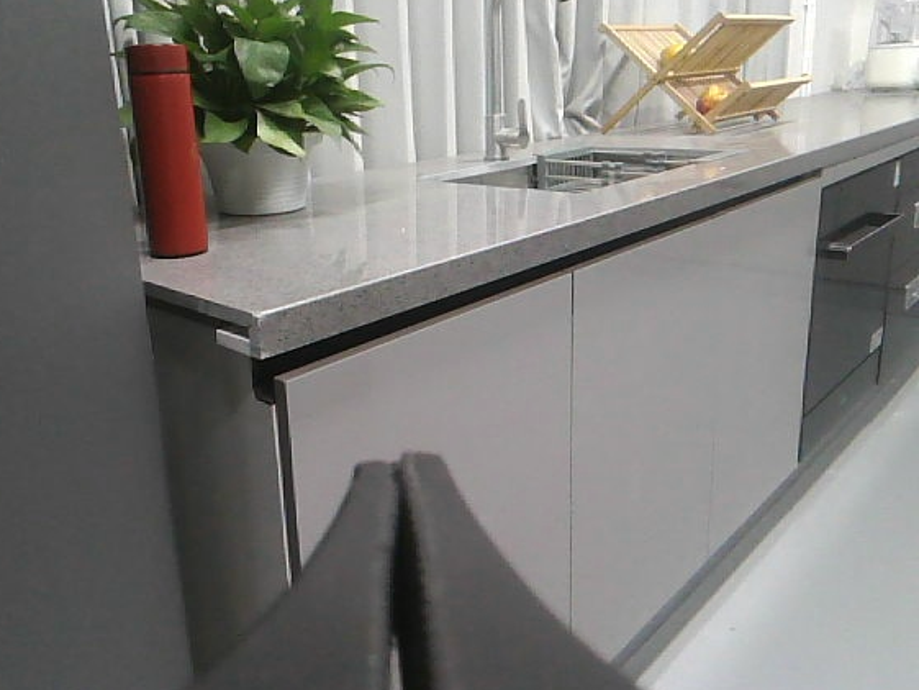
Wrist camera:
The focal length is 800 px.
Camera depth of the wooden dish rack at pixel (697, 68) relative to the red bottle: farther.
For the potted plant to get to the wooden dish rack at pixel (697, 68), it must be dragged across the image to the right.
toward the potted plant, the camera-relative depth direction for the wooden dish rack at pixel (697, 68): closer
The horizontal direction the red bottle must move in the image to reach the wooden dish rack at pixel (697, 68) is right.
